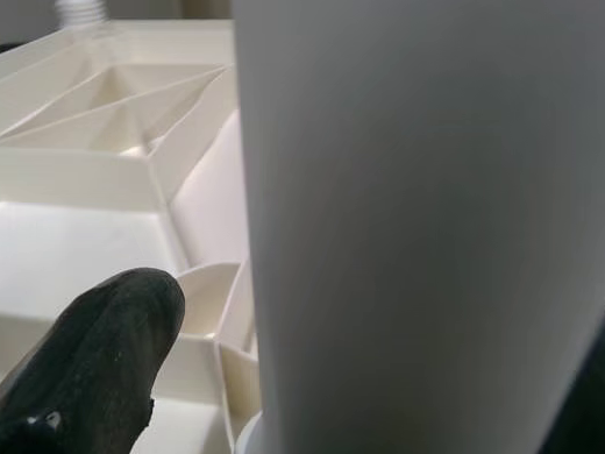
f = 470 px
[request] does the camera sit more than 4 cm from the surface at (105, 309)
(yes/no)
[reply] yes
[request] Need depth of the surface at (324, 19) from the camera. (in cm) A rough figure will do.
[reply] 5 cm
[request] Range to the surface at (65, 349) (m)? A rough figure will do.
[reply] 0.06 m
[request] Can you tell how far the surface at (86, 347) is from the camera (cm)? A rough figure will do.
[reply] 6 cm
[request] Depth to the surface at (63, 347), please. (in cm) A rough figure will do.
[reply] 6 cm
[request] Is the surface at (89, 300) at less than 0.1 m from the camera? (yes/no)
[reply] yes
